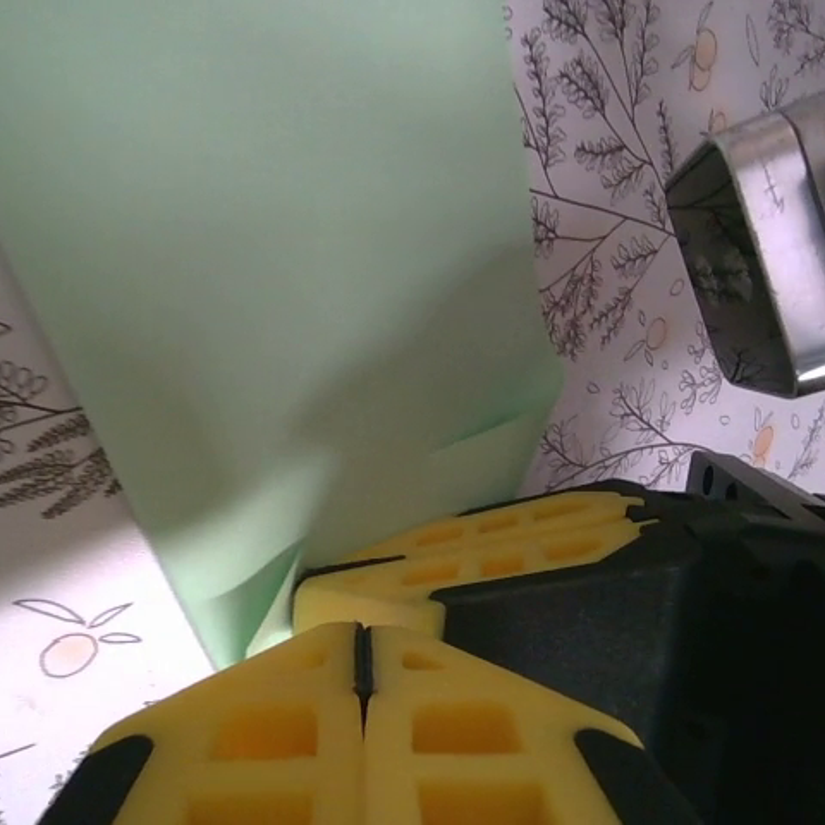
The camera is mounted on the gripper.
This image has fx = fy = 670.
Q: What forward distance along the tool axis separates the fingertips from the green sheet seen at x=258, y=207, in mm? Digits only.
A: 41
